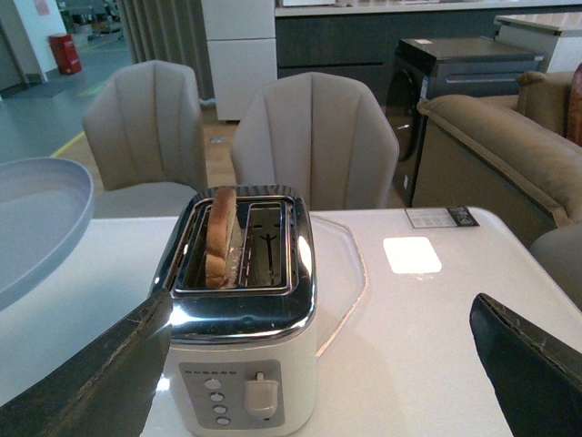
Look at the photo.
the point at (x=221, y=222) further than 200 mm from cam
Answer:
yes
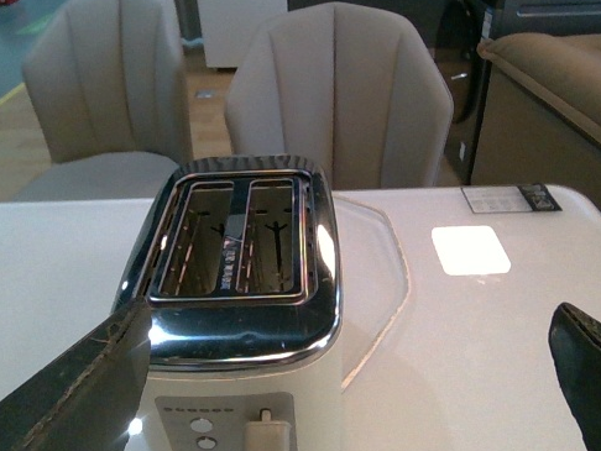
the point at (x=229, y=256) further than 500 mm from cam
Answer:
no
